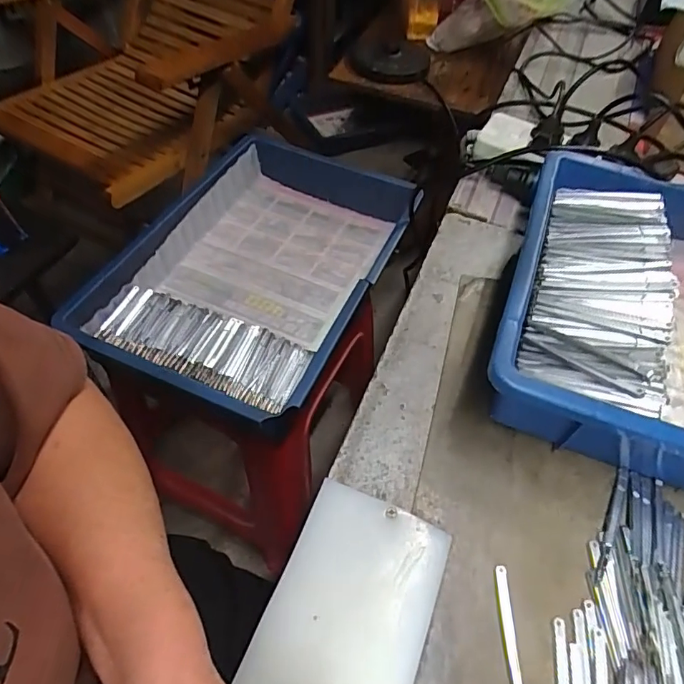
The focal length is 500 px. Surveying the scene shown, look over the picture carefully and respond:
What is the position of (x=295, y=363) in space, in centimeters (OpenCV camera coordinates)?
(-5.1, 2.3, 54.7)

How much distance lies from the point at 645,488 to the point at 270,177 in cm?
63.5

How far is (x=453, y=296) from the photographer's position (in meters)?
0.458

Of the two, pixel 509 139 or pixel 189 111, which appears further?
pixel 189 111

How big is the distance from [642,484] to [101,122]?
1.137 m

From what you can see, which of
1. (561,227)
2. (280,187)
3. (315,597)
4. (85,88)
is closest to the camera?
(315,597)

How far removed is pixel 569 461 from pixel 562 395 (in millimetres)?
81

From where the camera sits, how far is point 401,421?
0.387 meters

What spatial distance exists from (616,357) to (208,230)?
1.751ft

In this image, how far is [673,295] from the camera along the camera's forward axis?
34.6 cm

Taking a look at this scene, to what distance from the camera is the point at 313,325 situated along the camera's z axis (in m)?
0.641

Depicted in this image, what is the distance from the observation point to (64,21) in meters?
1.049

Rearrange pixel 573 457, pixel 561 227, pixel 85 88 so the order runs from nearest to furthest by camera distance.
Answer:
pixel 573 457 → pixel 561 227 → pixel 85 88

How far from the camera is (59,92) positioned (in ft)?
3.479

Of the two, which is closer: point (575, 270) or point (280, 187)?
point (575, 270)

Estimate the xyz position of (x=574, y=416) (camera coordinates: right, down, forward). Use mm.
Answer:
(147, 47, 319)

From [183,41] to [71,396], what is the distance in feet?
3.407

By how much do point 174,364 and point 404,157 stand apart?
1105 mm

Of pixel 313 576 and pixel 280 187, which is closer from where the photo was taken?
pixel 313 576

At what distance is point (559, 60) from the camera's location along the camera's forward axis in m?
0.670

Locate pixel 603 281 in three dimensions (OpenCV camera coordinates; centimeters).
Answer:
(19.4, -4.5, 37.3)

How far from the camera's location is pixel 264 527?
803 mm

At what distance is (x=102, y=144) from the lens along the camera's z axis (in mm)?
1021
